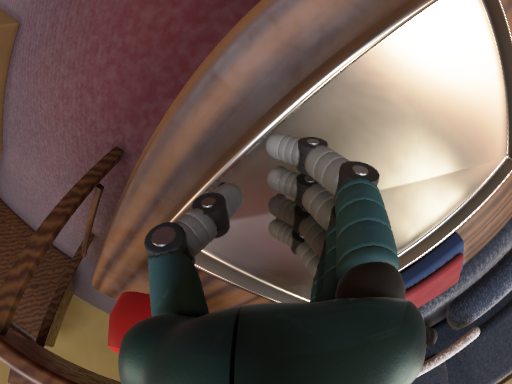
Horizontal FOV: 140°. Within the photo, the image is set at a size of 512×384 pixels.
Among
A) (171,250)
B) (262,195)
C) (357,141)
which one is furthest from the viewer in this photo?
(262,195)

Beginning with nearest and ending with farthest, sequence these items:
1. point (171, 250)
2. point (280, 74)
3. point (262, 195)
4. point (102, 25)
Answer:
point (171, 250), point (280, 74), point (262, 195), point (102, 25)

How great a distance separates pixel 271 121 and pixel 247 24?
0.278 ft

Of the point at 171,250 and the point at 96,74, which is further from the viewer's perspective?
the point at 96,74

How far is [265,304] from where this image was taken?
4.1 cm

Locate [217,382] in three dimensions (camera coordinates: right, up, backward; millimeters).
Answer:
(-6, -28, -21)

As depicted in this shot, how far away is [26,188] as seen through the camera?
0.796m

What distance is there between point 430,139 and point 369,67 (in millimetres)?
118

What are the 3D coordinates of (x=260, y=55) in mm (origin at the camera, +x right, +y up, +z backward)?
(4, 109, -144)

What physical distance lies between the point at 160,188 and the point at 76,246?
1.557 meters

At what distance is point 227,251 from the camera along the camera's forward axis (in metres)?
0.268

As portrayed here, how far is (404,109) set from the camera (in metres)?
0.159

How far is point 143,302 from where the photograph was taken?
0.181 m

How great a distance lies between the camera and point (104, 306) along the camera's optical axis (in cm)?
179.6

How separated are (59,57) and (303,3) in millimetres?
972

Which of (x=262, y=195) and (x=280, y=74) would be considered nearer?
(x=280, y=74)

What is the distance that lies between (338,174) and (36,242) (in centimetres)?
62.0

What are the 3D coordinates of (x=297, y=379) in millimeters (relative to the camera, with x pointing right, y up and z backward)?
(6, -26, -21)

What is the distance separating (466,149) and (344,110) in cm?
21.2

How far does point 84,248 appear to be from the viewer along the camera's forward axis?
813 millimetres

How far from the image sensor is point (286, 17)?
12.4 centimetres

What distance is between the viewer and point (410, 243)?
28.5cm

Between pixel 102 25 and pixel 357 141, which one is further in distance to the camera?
pixel 102 25
